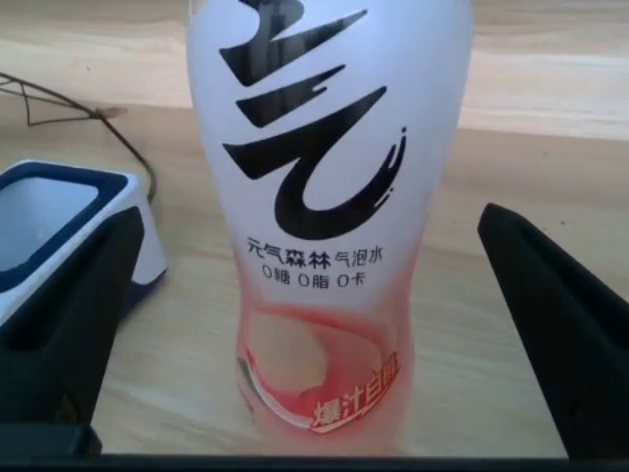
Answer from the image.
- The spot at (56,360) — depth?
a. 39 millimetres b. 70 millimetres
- b
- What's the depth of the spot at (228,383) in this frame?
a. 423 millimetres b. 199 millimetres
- b
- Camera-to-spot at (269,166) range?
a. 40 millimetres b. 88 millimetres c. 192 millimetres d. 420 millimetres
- b
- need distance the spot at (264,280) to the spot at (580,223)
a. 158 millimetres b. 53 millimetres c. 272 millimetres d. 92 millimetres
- c
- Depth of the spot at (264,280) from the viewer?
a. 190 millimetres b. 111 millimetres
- b
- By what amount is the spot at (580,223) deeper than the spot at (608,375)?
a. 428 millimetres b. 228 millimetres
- b
